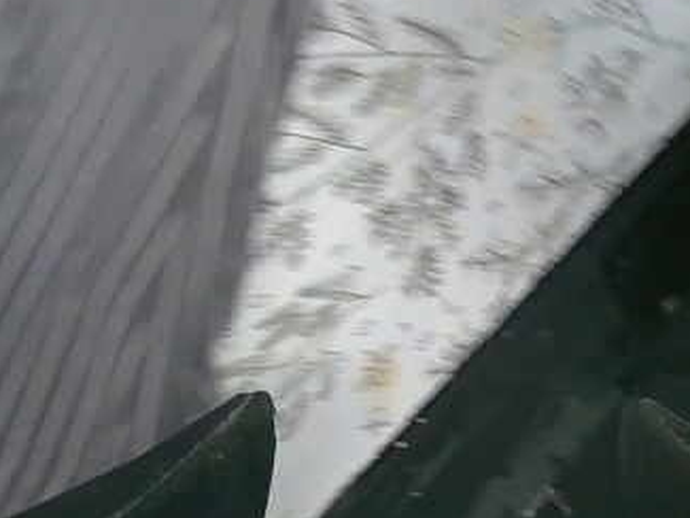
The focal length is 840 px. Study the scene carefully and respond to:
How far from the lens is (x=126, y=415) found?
0.244 metres

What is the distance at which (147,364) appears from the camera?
9.63 inches

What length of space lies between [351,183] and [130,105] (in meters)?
0.067

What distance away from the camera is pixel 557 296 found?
0.300m

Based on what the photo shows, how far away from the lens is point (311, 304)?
0.261 metres

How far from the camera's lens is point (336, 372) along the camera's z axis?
0.269 metres

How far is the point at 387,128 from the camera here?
0.863 ft

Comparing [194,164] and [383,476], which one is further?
[383,476]

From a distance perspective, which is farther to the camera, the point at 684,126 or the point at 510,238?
the point at 684,126

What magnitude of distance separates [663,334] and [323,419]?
0.147m

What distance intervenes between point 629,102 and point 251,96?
0.142 m

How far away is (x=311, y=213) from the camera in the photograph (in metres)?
0.257

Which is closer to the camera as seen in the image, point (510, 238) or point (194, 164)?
point (194, 164)

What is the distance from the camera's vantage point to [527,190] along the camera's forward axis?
0.287 m

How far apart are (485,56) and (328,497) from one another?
0.154 metres

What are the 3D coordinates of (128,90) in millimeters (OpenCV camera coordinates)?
(-56, -44, 232)

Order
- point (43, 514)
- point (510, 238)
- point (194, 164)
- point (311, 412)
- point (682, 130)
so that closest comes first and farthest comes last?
1. point (43, 514)
2. point (194, 164)
3. point (311, 412)
4. point (510, 238)
5. point (682, 130)

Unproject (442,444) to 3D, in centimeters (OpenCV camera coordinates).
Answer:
(3.5, 6.6, 29.0)

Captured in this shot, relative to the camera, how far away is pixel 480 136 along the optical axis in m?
0.277

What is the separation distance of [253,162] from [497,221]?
0.088 m

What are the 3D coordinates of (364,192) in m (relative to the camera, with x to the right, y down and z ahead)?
(0.007, -0.021, 0.263)

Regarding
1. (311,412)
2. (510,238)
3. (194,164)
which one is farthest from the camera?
(510,238)

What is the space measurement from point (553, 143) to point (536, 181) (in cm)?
1.5
